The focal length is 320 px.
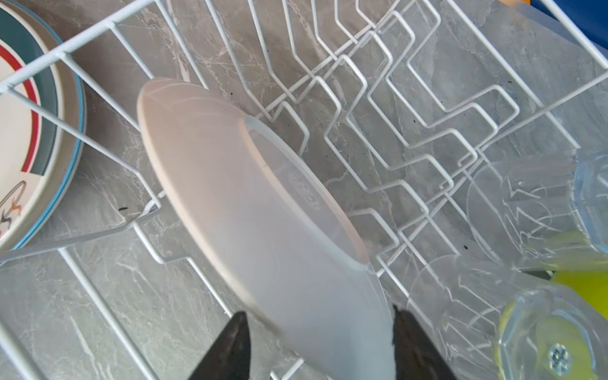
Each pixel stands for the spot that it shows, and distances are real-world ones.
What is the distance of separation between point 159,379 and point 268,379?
0.243 feet

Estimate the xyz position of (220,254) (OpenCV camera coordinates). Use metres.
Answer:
(-0.023, 0.016, 0.095)

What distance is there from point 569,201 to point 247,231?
0.188 m

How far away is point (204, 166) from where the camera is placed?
0.111 meters

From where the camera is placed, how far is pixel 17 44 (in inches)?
8.84

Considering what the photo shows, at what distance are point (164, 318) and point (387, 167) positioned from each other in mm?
205

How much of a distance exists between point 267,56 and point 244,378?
247 millimetres

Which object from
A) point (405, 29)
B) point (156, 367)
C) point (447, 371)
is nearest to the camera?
point (447, 371)

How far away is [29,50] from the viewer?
0.223m

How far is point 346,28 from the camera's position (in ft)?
0.974

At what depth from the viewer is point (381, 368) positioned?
4.87 inches

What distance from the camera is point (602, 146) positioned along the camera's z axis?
0.317 m

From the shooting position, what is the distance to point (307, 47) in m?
0.289

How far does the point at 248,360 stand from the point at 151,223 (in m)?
0.190

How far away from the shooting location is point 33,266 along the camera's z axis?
24.8 cm

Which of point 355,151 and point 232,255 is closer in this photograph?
point 232,255

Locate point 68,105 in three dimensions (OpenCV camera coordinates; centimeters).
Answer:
(-15.7, -5.5, 22.0)

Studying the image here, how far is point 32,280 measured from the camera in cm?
24.7

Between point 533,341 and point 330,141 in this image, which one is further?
point 330,141

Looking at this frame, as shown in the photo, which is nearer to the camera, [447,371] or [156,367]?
[447,371]

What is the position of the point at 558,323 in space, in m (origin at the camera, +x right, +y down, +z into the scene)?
(0.131, 0.063, 0.169)

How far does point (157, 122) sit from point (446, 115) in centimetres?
26.6

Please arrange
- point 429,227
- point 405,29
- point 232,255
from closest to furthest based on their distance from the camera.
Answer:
1. point 232,255
2. point 429,227
3. point 405,29
